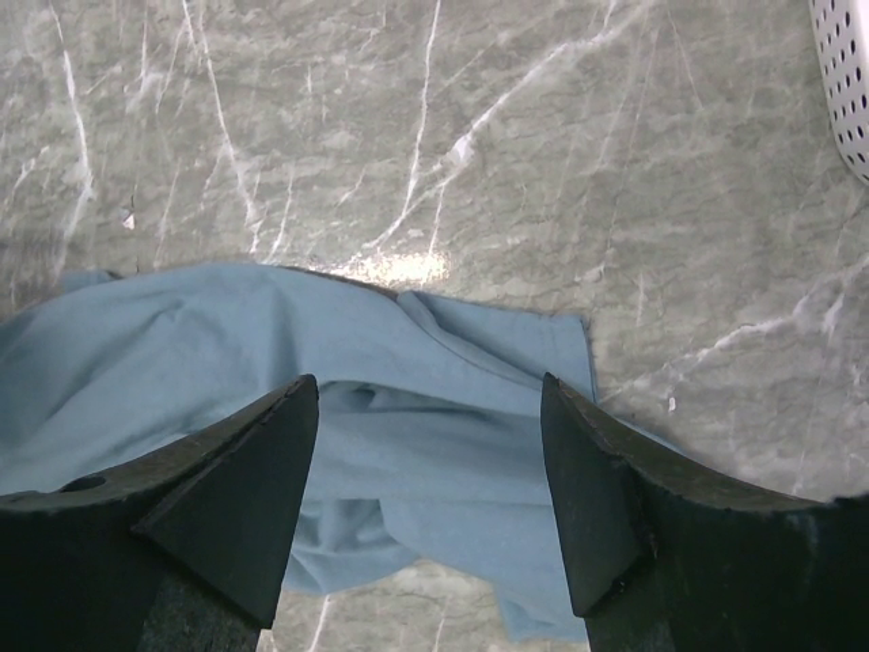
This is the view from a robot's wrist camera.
The gap between the jaw tips and the white basket @ 837,23 is about 24.0 centimetres.
Depth-wise, along the approach, the cloth @ 427,467 lies in front of the fingers by 3.0 centimetres.
